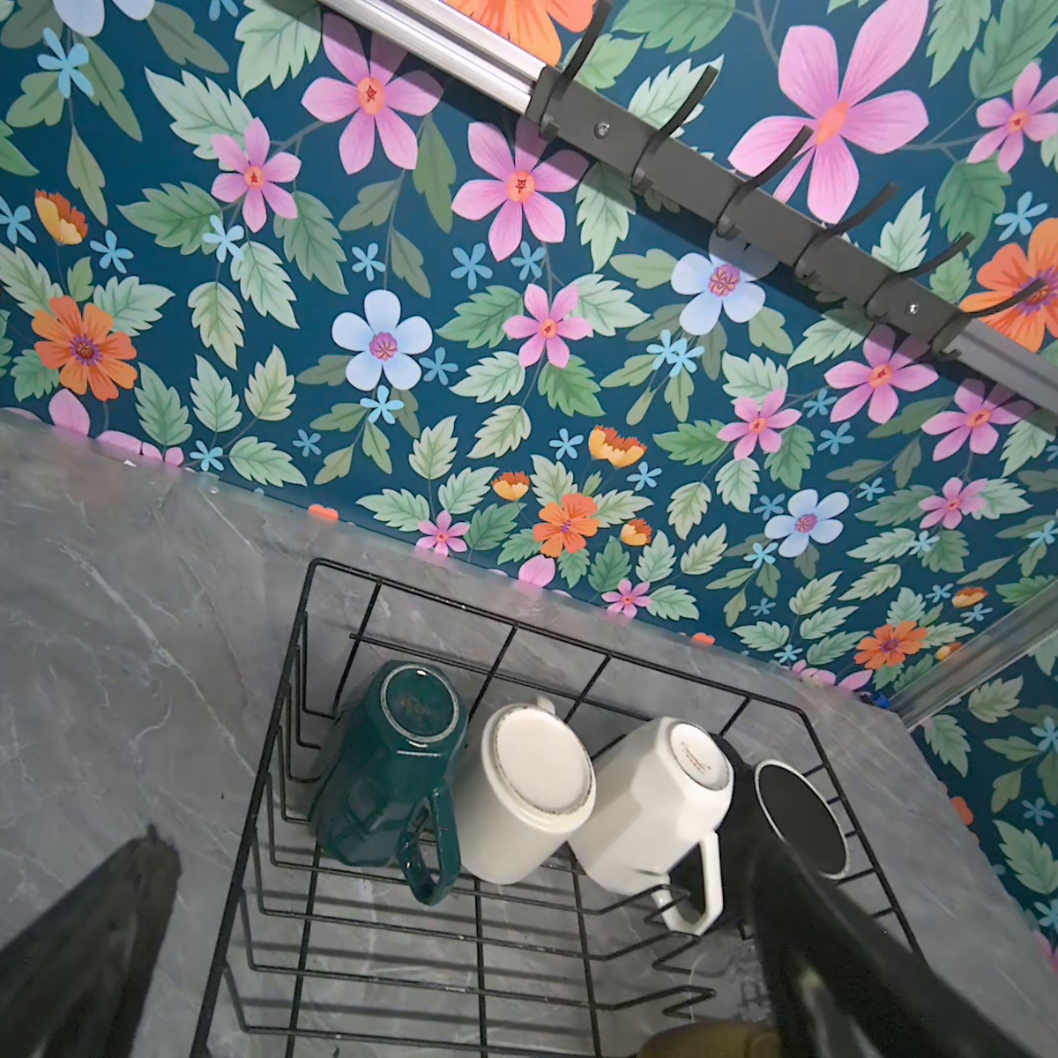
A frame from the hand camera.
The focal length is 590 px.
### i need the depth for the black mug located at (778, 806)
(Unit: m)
0.419 m

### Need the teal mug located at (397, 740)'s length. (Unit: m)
0.124 m

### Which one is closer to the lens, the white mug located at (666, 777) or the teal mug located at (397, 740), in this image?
the teal mug

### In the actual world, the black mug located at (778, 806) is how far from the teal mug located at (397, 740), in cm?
29.0 cm

